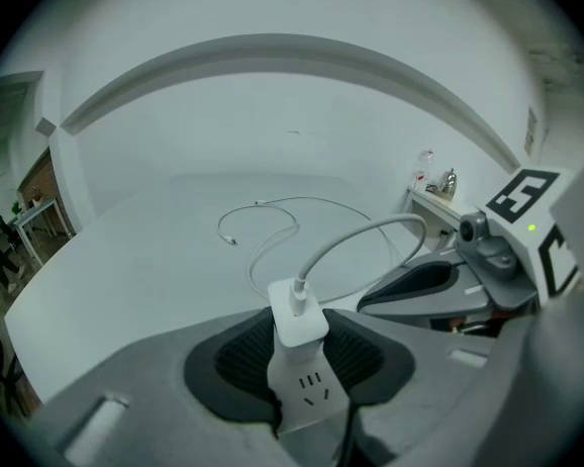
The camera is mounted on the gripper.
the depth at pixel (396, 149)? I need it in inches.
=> 31.9 in
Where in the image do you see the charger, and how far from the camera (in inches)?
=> (299, 308), 3.5 in
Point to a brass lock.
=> I can't answer that: there isn't a brass lock in the photo.
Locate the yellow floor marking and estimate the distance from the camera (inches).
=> This photo doesn't show any yellow floor marking.
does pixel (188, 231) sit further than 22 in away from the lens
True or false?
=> false
